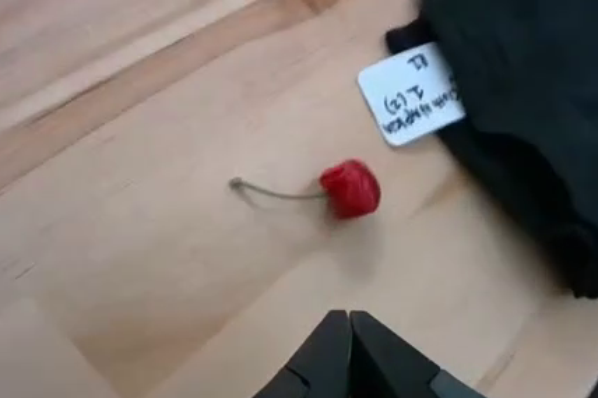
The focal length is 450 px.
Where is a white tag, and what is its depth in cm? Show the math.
Pixel: (410, 91)
Opposite edges: (395, 56), (429, 133)
Size in the image = √((429 - 395)² + (133 - 56)²) = 84 px
Real size ≈ 3.6 cm
Distance from the camera = focal length × real size / size in the image = 450 × 3.6 / 84 = 19.3 cm
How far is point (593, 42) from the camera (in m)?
0.244
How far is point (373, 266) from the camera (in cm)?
18.1
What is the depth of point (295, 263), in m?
0.168
